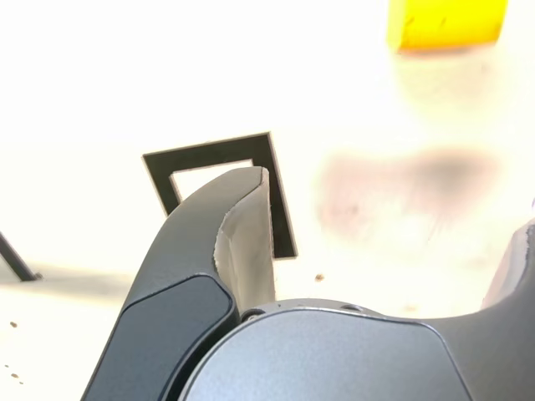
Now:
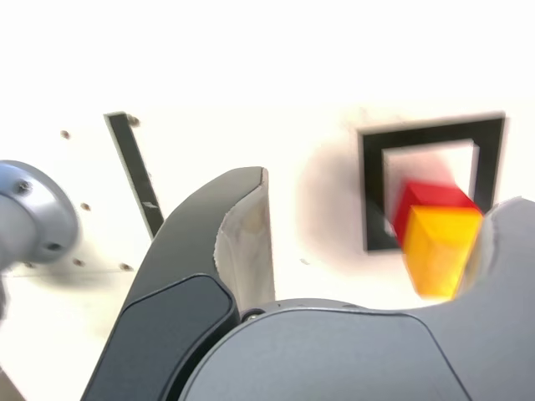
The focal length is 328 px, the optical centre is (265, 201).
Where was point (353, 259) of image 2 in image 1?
hidden
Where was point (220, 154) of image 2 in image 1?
[30, 178]
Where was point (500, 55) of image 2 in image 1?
[244, 73]
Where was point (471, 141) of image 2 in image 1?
[247, 158]
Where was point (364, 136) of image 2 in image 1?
[147, 157]
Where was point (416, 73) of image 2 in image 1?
[173, 95]
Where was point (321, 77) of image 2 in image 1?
[89, 102]
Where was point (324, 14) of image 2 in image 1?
[70, 42]
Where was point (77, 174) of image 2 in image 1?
out of view
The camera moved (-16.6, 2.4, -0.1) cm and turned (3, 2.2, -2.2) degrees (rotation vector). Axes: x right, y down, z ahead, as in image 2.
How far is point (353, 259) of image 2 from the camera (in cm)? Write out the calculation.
In image 1: hidden, so can't triangulate
Depth by eye ≈ 28.4 cm
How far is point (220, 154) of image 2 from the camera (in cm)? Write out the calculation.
In image 1: (30, 178)
Lens distortion: small
Corrected for the turn = (30, 178) rotated by (-3, -2.2, 2.2) degrees = (12, 185)
Shift in x = 12 − 220 = -208 px
Pixels from centre = 12 − 265 = -253 px
Depth = (focal length × move right − pixels from centre × move ahead) ÷ shift = (328 × (-16.6) − (-253) × (-0.1)) ÷ (-208) = (-5444.8 − 25.3) ÷ (-208) = -5470.1 ÷ (-208) = 26.3 cm
